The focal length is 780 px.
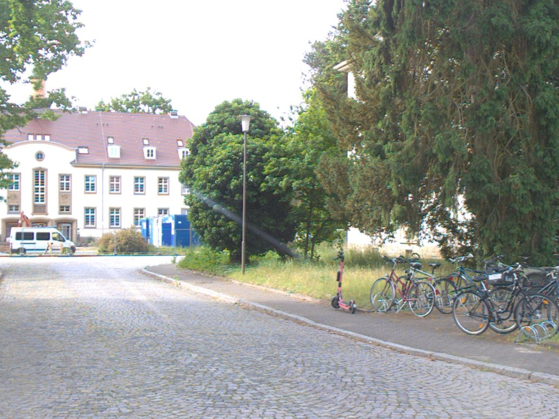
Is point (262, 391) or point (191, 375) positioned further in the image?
point (191, 375)

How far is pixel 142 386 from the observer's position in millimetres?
7932

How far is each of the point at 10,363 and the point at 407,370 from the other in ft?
16.0

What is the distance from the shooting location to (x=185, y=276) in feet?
98.9

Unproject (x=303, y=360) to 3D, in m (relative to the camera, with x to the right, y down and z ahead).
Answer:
(0.30, 1.80, 9.65)

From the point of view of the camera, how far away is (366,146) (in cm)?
2244

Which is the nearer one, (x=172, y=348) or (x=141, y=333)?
(x=172, y=348)

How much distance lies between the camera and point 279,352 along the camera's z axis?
1033 centimetres

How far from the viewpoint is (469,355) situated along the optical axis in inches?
410

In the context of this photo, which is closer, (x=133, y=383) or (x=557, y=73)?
(x=133, y=383)

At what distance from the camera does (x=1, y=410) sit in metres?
6.95

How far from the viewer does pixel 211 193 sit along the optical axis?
29882mm

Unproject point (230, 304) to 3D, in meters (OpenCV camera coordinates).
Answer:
(-1.16, 2.15, 18.32)

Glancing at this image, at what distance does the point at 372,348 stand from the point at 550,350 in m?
2.48

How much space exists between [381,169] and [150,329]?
10.7m

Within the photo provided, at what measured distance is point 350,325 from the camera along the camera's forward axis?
14101mm

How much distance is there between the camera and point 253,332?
12.6 metres

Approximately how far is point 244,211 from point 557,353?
17.3 metres

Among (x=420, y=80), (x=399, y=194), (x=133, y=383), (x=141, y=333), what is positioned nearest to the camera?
(x=133, y=383)

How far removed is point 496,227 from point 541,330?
374 inches

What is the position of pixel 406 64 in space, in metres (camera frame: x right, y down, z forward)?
(3.62, -3.93, 22.21)

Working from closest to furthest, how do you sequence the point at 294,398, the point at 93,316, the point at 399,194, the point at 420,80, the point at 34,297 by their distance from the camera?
the point at 294,398 → the point at 93,316 → the point at 34,297 → the point at 420,80 → the point at 399,194

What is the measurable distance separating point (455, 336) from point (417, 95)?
426 inches
